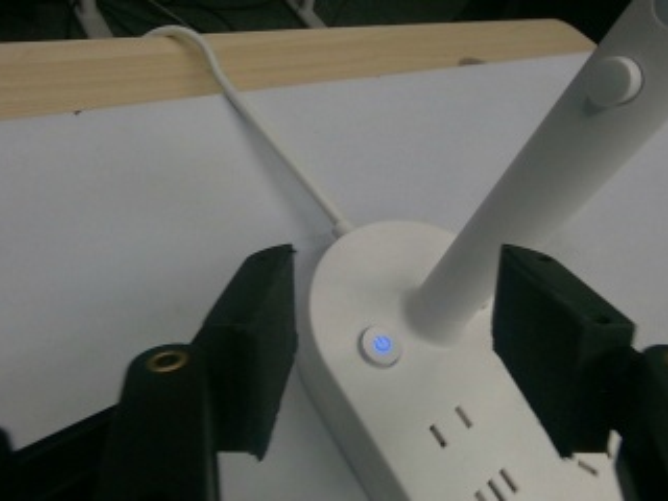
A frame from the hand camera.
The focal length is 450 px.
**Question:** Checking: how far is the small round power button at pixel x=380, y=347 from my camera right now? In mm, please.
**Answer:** About 164 millimetres

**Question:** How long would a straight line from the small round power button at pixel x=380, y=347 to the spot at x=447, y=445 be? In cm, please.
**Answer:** About 3.9 centimetres

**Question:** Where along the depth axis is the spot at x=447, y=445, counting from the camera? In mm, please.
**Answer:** About 150 millimetres

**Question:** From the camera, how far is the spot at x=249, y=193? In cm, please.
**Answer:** About 23.3 centimetres

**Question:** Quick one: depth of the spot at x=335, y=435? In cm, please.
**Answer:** About 16.8 centimetres

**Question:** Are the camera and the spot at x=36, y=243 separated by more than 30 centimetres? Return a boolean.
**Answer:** False

